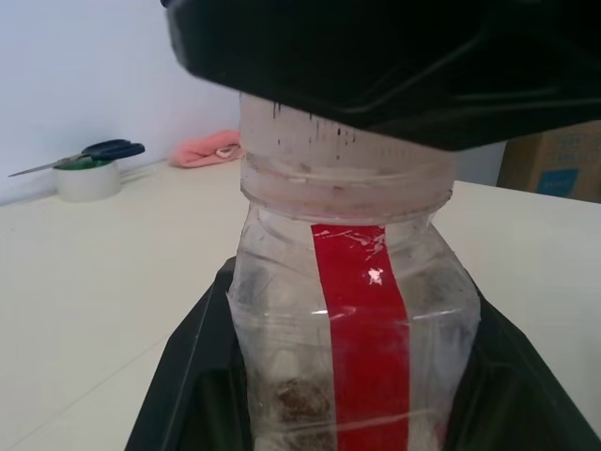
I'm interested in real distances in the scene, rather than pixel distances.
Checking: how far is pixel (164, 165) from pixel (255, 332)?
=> I'd say 674 mm.
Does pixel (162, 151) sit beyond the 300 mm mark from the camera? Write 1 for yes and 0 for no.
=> 1
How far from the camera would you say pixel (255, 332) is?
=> Roughly 61 mm from the viewpoint.
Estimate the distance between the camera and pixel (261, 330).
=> Around 60 mm.
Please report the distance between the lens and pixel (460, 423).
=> Depth: 63 mm.
